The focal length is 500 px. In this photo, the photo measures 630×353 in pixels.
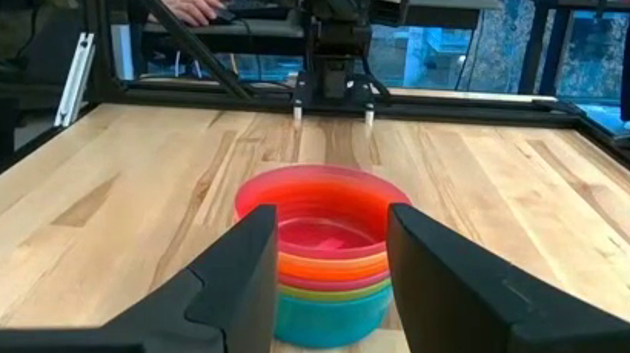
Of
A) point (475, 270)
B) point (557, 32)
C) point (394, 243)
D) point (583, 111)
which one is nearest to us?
point (475, 270)

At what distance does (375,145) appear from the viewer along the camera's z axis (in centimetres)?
67.1

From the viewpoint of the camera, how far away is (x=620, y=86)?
3.372m

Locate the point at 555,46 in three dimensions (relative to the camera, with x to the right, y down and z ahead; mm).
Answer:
(1529, -830, 3180)

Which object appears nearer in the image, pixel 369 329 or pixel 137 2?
pixel 369 329

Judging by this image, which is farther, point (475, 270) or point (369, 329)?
point (369, 329)

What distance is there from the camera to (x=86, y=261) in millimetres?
399

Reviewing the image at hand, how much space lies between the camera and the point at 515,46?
130.38 inches

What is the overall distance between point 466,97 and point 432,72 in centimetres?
254.3

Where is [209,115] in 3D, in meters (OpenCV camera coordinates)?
(-0.160, -0.093, 0.748)

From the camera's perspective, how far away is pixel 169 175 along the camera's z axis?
0.552 m

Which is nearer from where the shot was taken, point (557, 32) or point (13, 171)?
point (13, 171)

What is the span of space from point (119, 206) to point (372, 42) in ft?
9.636

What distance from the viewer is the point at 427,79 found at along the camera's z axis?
3.308 meters

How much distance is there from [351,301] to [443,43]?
124.66 inches

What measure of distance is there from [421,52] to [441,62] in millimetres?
149

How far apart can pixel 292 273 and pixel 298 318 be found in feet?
0.120

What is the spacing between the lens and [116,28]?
74.9 cm

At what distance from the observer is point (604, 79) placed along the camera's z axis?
3.425 m

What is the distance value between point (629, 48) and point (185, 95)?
3.236m

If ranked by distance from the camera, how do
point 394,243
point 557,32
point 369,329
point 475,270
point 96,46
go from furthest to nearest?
point 557,32 > point 96,46 > point 369,329 > point 394,243 > point 475,270

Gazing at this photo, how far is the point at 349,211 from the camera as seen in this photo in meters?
0.385

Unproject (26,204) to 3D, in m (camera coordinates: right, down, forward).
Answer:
(-0.280, 0.028, 0.472)
